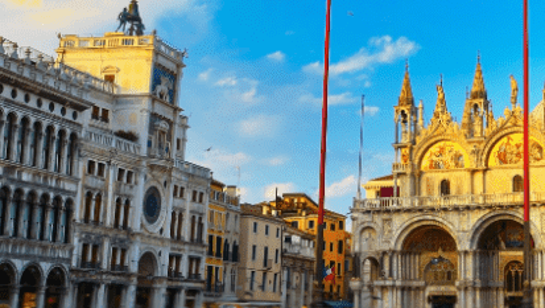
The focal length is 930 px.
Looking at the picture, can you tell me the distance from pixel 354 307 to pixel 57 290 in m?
22.6

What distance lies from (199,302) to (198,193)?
742 cm

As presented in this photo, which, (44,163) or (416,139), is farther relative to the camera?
(416,139)

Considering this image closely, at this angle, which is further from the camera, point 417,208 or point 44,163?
point 417,208

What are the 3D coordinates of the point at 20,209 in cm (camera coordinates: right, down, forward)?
(-1230, 269, 4814)

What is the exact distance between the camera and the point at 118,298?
57.3m

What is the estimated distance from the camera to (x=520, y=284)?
58231 millimetres

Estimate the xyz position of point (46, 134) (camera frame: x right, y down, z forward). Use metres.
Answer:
(-11.53, -1.07, 50.04)

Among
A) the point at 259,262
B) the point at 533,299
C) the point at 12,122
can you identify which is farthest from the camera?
the point at 259,262

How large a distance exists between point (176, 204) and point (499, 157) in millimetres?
21382

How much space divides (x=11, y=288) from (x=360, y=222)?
80.8ft

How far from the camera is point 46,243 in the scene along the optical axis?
4956 cm

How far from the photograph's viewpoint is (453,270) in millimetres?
61000

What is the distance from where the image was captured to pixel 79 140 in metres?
52.7

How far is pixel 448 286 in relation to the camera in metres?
60.7

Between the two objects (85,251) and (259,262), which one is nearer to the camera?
(85,251)

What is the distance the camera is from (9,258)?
154 ft

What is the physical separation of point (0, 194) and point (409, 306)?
91.3 feet

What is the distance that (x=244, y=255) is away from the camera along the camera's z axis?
76563 millimetres

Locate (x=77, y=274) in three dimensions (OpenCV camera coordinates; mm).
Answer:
(-10483, 6488, 52863)

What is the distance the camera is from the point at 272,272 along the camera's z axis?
3166 inches

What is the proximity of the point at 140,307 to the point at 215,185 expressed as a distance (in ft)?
61.0

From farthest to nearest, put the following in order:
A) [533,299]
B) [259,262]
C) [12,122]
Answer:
[259,262] → [533,299] → [12,122]
